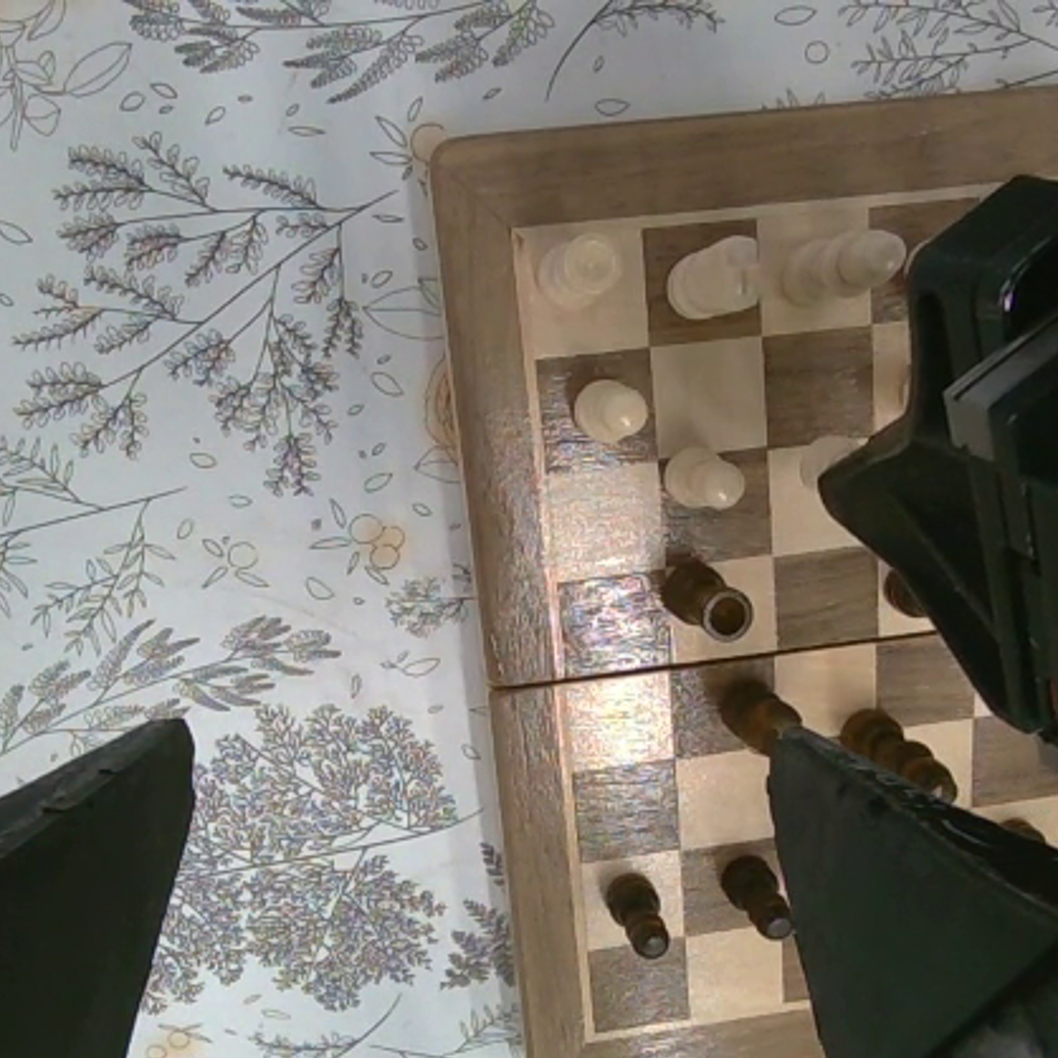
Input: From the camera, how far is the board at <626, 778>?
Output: 289 millimeters
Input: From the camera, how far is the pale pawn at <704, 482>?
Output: 254 millimeters
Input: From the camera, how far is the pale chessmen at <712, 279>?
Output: 239 millimeters
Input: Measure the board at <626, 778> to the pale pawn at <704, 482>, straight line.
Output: 90 millimeters
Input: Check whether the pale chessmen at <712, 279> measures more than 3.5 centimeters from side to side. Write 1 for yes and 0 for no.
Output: 0
